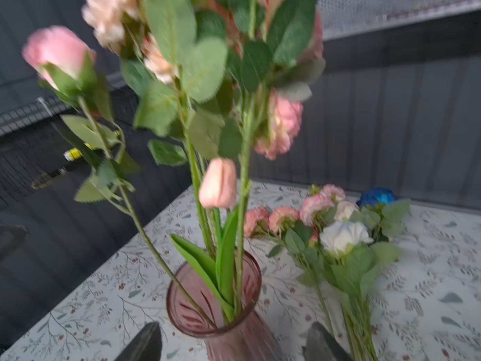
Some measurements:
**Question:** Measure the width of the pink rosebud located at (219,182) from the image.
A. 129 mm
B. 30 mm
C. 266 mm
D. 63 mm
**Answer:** B

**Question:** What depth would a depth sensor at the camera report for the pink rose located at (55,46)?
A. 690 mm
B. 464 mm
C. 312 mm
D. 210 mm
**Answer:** D

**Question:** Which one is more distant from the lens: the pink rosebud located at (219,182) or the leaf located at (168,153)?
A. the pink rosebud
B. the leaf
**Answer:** B

